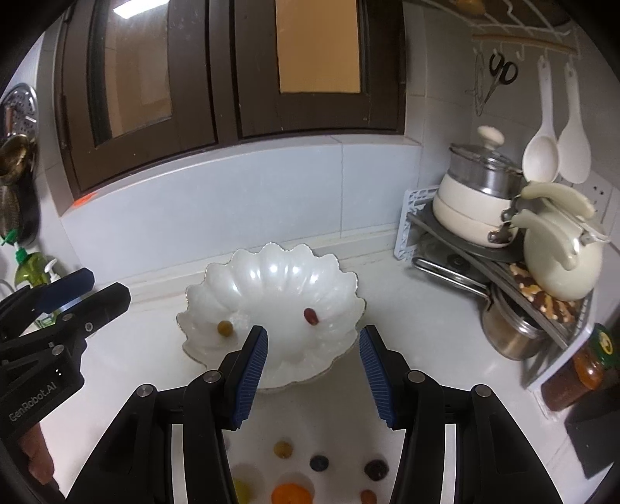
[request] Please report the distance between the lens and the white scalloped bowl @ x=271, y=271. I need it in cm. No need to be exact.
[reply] Estimated at 45 cm.
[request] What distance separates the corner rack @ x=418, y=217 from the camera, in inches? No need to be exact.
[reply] That's 16 in.
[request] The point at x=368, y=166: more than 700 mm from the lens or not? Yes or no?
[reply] No.
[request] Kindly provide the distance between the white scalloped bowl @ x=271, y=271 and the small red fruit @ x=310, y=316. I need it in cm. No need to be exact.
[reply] It comes to 13 cm.
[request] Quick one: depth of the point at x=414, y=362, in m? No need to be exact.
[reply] Maybe 0.32 m.
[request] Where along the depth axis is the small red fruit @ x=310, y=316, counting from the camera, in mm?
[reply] I'd say 379 mm.
